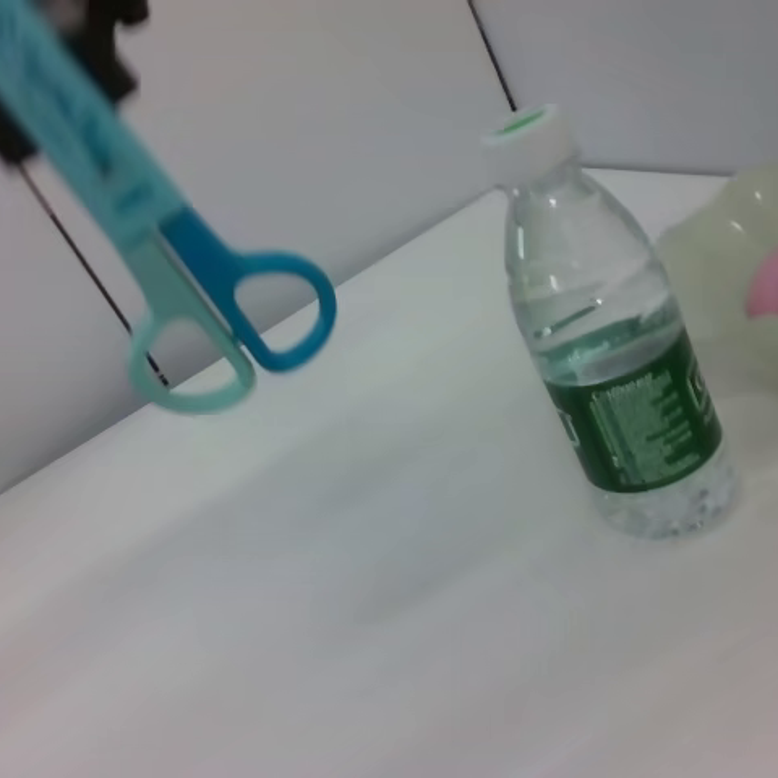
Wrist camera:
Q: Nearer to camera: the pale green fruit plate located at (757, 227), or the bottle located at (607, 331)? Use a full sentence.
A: Looking at the pale green fruit plate located at (757, 227) and the bottle located at (607, 331), what sits nearer the lens is the bottle.
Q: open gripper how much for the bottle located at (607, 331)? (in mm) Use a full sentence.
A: Measured across, the bottle located at (607, 331) comes to 58 mm.
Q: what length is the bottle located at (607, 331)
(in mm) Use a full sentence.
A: Lengthwise, the bottle located at (607, 331) comes in at around 181 mm.
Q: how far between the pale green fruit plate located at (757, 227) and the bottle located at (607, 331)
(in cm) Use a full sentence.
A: Measured in 3D, the distance from the pale green fruit plate located at (757, 227) to the bottle located at (607, 331) is 22.4 cm.
